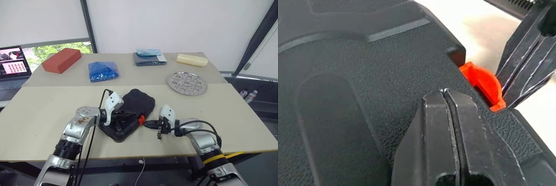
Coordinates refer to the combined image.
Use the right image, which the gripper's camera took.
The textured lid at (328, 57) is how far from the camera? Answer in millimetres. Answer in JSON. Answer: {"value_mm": 118}
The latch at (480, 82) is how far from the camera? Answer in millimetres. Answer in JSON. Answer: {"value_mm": 117}
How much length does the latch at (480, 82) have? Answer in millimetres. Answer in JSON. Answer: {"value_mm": 27}
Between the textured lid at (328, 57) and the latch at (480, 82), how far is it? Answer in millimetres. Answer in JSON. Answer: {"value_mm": 69}
